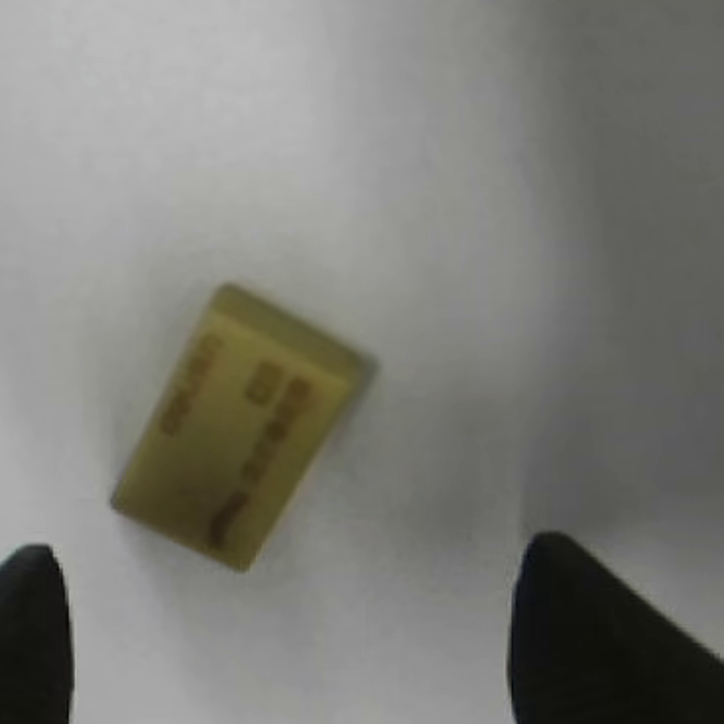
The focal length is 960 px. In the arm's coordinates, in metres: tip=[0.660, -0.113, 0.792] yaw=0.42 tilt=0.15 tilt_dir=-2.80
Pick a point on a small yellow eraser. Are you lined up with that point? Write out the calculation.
Small yellow eraser: pixel (242, 422)
Going straight down, the gripper lands at: (302, 577)
Error right in the picture: about -0.007 m
Error up in the picture: about 0.024 m
Picture right, in the arm's axes = (cos(yaw), sin(yaw)) = (cos(0.42), sin(0.42)) = (0.913, 0.408)
Picture up, in the arm's axes = (-sin(yaw), cos(yaw)) = (-0.408, 0.913)
Move = error right * picture right + error up * picture up = -0.007 * (0.913, 0.408) + 0.024 * (-0.408, 0.913) = (-0.016, 0.019) m
Goal = tip + move = (0.660, -0.113) + (-0.016, 0.019) = (0.644, -0.094) m
Distance to move = sqrt((-0.016)^2 + 0.019^2) = 0.025 m
Lined up (within 0.02 m)? 0.025 >= 0.02, so no
